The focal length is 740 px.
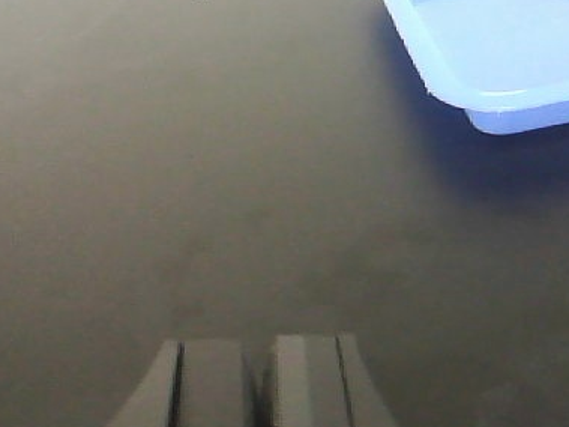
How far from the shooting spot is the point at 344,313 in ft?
0.978

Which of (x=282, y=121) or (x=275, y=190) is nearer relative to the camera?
(x=275, y=190)

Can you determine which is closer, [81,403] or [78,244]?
[81,403]

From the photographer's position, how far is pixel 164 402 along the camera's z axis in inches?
3.72

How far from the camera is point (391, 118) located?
399 mm

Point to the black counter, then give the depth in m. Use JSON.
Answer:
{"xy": [95, 173], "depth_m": 0.407}

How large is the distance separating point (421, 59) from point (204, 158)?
125 millimetres

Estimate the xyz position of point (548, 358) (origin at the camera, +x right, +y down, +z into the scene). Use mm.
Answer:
(93, 51, 266)

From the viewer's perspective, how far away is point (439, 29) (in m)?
0.461

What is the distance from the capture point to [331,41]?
478 millimetres

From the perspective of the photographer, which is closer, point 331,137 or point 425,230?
point 425,230

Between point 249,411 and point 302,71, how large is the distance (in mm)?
376

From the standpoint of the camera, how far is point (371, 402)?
0.315 ft

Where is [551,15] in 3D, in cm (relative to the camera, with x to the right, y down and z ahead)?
(16.0, -11.9, 45.0)

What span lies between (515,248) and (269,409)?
0.768 feet

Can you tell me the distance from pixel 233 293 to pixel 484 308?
10.2 cm

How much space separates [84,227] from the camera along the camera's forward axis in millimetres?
370

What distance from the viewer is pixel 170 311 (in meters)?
0.314
